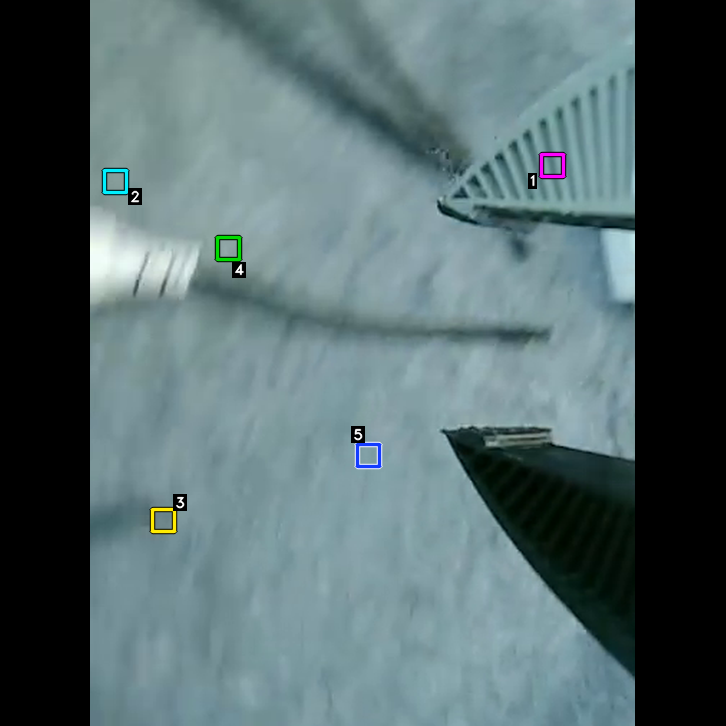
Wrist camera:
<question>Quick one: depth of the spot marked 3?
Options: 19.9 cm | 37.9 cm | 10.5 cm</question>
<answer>19.9 cm</answer>
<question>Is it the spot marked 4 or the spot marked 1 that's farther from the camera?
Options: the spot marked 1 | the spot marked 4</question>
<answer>the spot marked 4</answer>
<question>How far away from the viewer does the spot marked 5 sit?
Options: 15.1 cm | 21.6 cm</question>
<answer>21.6 cm</answer>
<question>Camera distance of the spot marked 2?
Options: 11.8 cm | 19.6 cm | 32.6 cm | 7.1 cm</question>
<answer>19.6 cm</answer>
